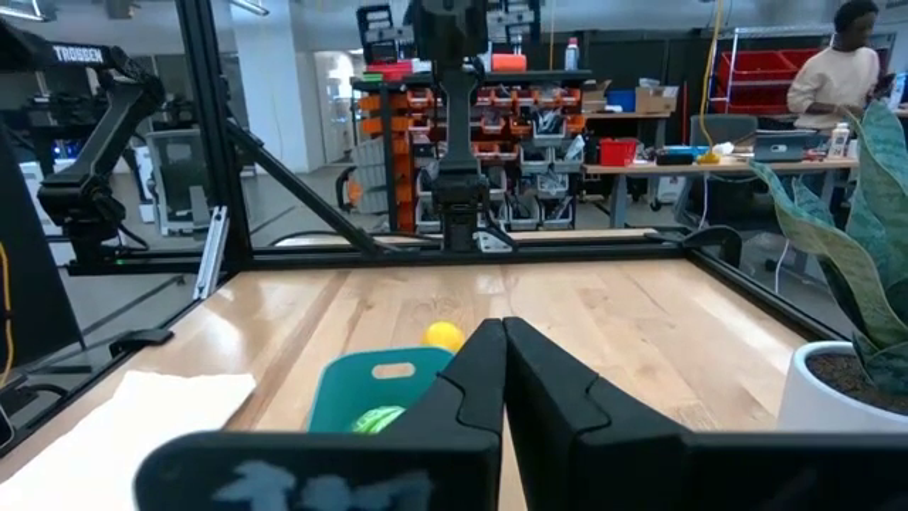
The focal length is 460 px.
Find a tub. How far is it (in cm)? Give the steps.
Pixel: (372, 386)
Opposite edges: (310, 407), (450, 352)
Size in pixels = sqrt((450 - 310)^2 + (407 - 352)^2) = 150 px
Real size ≈ 11.5 cm
Distance = focal length * real size / size in pixels = 460 * 11.5 / 150 = 35.3 cm
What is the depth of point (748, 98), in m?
3.535
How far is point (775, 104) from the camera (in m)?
3.543
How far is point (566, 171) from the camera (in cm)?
207.6
